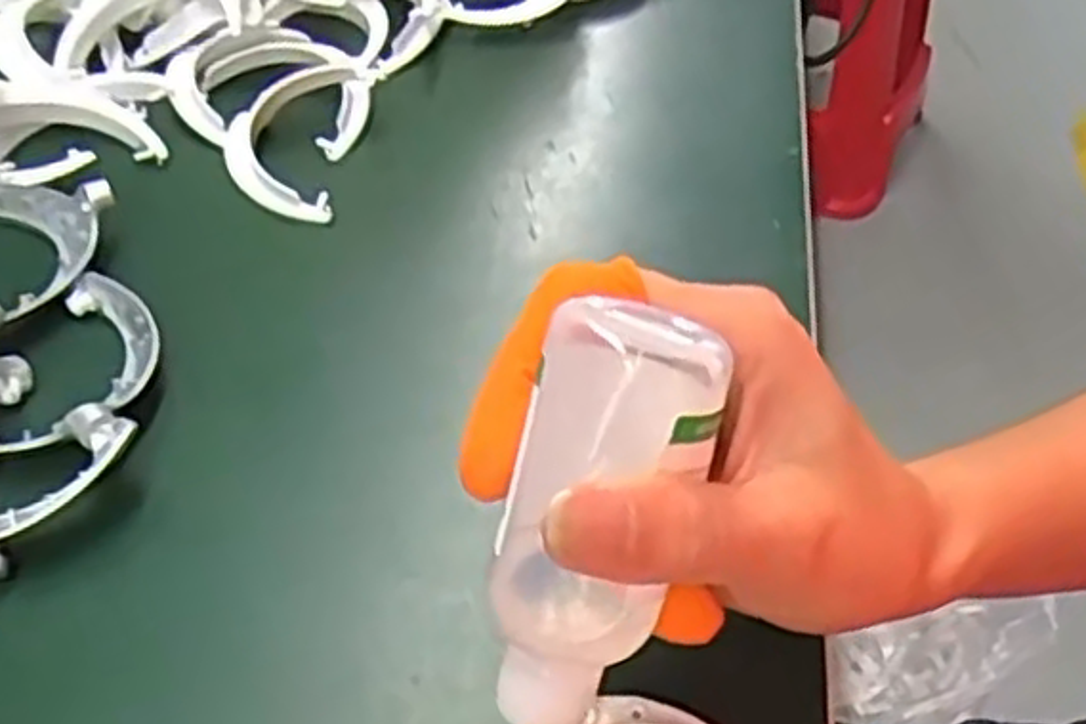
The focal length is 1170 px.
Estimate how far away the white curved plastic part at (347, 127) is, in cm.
40.7
